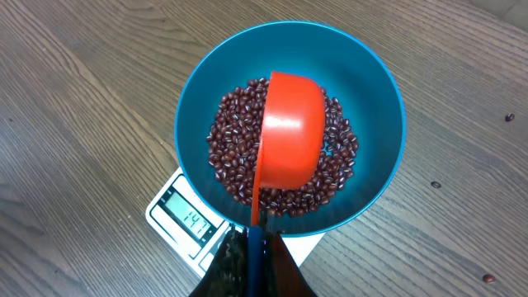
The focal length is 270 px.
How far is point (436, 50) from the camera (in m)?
0.31
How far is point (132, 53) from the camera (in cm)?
35.4
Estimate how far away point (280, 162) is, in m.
0.12
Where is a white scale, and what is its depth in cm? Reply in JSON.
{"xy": [187, 223], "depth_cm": 27.0}
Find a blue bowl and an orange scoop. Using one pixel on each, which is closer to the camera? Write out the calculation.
Blue bowl: pixel (305, 49), depth ~ 23.6 cm
Orange scoop: pixel (294, 108), depth ~ 12.3 cm
Depths: 12.3 < 23.6
Closer: orange scoop
